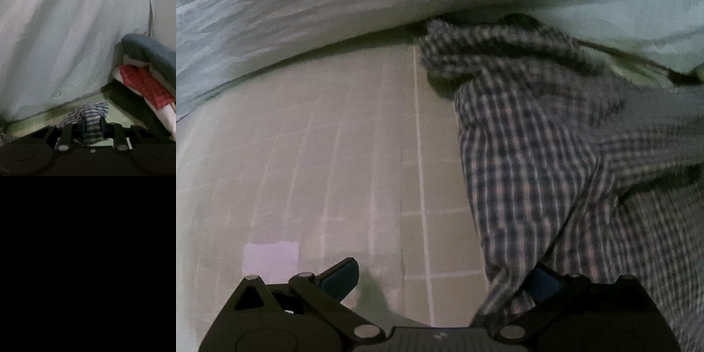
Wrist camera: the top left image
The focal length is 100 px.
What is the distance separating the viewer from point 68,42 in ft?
0.835

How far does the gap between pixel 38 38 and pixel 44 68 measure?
0.289 feet

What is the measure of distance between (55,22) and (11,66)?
0.167 metres

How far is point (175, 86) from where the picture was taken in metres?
0.146

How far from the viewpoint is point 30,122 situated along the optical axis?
13.63 inches

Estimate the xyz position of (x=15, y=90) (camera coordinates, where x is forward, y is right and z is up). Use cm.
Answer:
(26.2, -23.2, -0.3)

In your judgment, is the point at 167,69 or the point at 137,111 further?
the point at 137,111

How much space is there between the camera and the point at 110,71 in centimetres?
37.8

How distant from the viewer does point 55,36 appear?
0.767 ft

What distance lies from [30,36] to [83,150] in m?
0.274

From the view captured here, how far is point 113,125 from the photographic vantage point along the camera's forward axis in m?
0.088

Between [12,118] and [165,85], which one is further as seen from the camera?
[12,118]

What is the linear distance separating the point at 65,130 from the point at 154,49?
233mm

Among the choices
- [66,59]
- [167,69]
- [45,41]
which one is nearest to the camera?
[167,69]

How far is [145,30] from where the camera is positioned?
0.332 metres

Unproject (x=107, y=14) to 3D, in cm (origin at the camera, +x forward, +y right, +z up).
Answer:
(24.9, 5.6, 23.3)

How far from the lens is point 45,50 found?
9.53 inches

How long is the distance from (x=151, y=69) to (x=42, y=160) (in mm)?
285

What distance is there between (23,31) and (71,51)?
15.2 cm

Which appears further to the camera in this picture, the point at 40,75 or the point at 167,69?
the point at 40,75

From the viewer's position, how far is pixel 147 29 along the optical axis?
33.3 cm

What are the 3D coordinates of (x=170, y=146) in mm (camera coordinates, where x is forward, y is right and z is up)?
(40, 53, -37)

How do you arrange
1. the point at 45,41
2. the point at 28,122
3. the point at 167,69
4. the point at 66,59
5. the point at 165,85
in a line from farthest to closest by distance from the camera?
the point at 28,122 > the point at 66,59 > the point at 45,41 > the point at 165,85 > the point at 167,69
